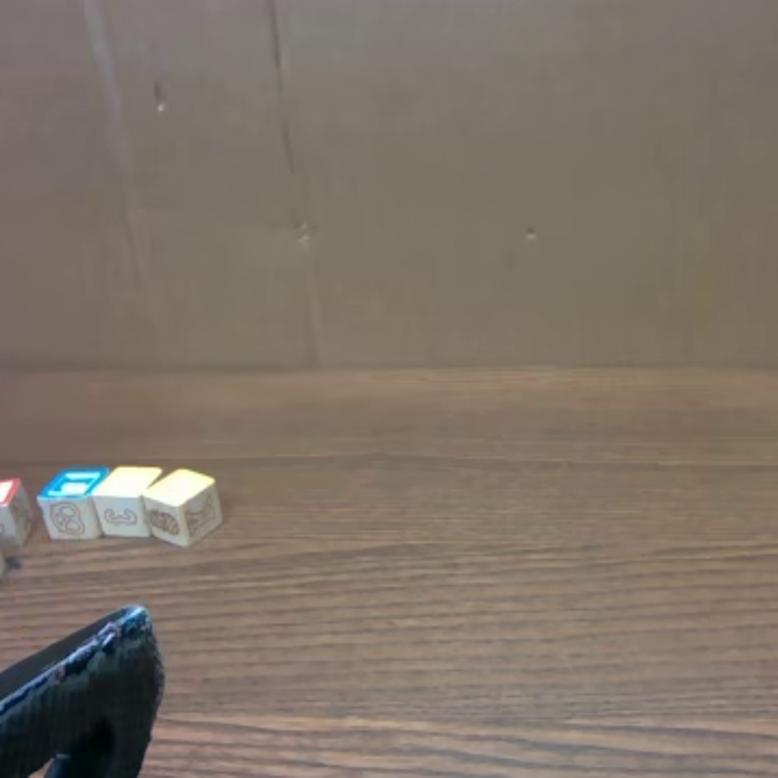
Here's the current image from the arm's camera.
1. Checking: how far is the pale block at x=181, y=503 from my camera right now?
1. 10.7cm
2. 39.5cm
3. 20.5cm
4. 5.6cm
2.
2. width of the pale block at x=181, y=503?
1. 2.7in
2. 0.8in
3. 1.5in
3.
